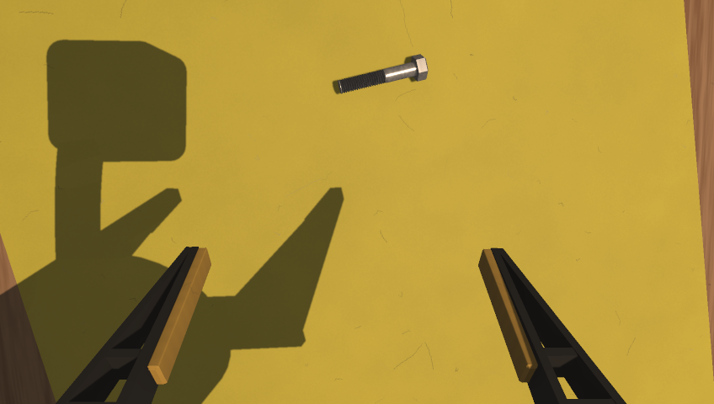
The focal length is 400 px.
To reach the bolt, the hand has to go right.
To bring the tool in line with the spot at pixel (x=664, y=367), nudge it right.
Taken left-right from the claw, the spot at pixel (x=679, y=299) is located 16.8 centimeters to the right.
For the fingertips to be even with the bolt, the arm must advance 9.8 centimeters.
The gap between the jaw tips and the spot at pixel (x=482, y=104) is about 12.0 centimeters.
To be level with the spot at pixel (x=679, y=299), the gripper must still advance 6.3 centimeters.
